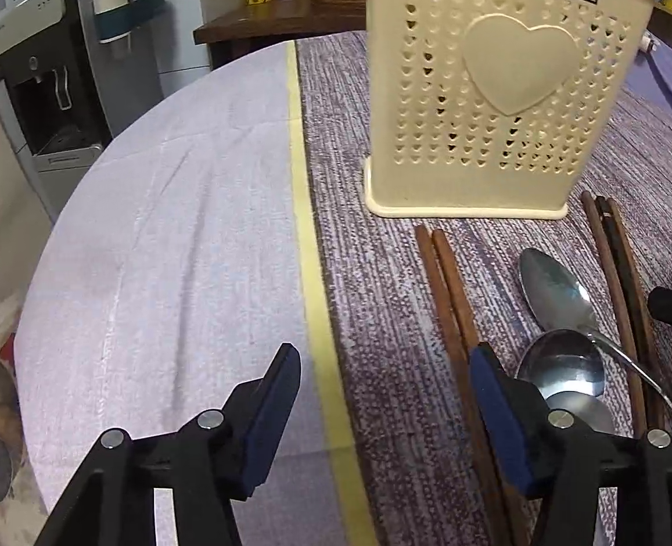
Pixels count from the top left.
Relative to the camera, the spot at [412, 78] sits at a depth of 0.138 meters.
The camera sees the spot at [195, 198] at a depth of 0.226 meters.
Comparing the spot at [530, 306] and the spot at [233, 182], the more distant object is the spot at [233, 182].
